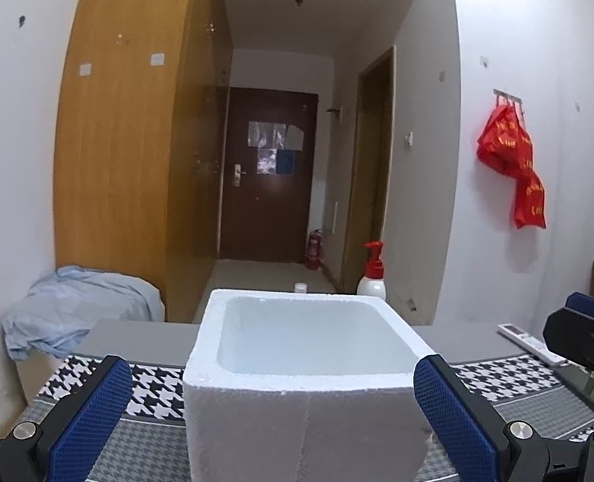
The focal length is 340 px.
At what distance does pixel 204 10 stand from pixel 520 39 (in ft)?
5.847

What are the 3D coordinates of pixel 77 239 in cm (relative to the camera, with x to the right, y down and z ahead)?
(-101.2, -1.9, 134.6)

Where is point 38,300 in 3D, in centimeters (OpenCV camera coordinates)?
(-101.9, 22.7, 105.2)

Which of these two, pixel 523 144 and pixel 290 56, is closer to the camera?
pixel 523 144

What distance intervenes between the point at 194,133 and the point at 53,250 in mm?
1019

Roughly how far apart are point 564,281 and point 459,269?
922mm

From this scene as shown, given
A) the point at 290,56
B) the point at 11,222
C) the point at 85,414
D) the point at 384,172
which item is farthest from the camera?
the point at 290,56

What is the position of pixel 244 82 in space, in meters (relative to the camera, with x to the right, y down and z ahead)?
(-0.585, -1.865, 3.668)

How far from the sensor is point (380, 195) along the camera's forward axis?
2495 millimetres

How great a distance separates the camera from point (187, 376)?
7.15 inches

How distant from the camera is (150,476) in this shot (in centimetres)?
24.8

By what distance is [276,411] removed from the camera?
18.0cm

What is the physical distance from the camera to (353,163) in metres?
2.939

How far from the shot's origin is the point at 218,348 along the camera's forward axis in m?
0.226

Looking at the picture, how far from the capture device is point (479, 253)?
149.4cm

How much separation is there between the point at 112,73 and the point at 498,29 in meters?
1.915

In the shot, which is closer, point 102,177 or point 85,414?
point 85,414

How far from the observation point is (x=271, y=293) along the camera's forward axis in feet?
1.135

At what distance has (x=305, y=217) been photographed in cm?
405.4

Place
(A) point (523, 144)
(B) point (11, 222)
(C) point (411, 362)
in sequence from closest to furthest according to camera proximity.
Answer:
(C) point (411, 362) → (B) point (11, 222) → (A) point (523, 144)

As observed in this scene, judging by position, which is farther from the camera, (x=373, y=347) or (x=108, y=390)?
(x=373, y=347)

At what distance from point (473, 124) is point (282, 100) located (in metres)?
2.802

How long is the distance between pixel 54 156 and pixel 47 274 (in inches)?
21.81
